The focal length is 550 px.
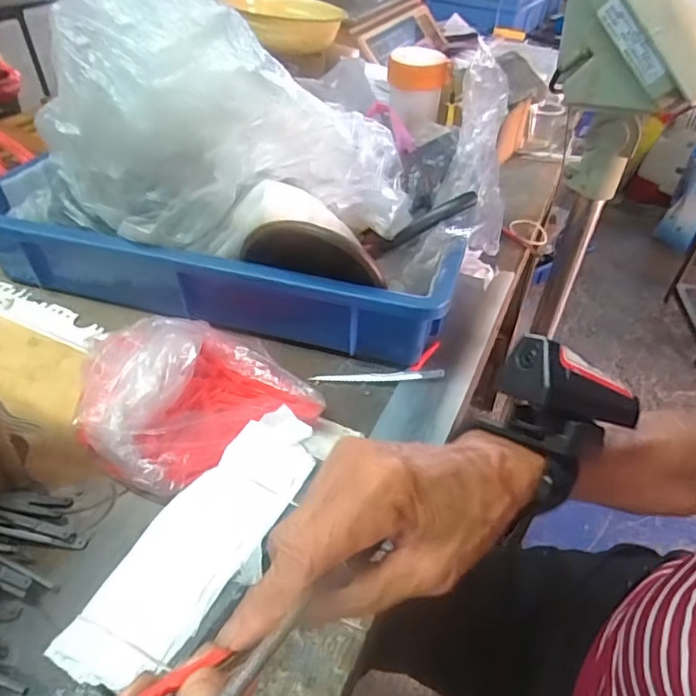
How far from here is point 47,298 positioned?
50.9cm

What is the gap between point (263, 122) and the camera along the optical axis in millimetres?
347

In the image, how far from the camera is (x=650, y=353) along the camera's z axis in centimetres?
144.9

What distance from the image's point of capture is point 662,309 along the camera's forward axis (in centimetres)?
156.2

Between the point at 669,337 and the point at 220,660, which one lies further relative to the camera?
the point at 669,337

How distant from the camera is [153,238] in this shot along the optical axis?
43.1 centimetres

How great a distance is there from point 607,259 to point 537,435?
171.8 cm

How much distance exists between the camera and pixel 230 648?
0.194 meters

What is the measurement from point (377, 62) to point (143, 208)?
670 millimetres

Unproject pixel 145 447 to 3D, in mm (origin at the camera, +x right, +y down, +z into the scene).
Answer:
(-124, 62, 341)

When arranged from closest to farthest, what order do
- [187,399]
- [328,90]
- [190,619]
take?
[190,619] < [187,399] < [328,90]

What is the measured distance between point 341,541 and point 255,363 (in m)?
0.238

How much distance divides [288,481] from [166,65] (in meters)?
0.269

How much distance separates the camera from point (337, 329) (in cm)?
44.4

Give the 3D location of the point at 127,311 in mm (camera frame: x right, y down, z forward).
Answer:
(-193, -31, 498)

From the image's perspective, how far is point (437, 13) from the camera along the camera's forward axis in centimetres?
127.6

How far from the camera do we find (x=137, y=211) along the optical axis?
0.441 m

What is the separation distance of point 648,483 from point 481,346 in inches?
8.01

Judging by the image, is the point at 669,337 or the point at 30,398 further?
the point at 669,337

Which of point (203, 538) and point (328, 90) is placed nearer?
point (203, 538)

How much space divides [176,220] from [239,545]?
10.46 inches

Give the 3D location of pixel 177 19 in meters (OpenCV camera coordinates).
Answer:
(-0.108, -0.208, 0.367)

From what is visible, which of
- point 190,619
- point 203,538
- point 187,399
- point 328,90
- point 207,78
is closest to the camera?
point 190,619
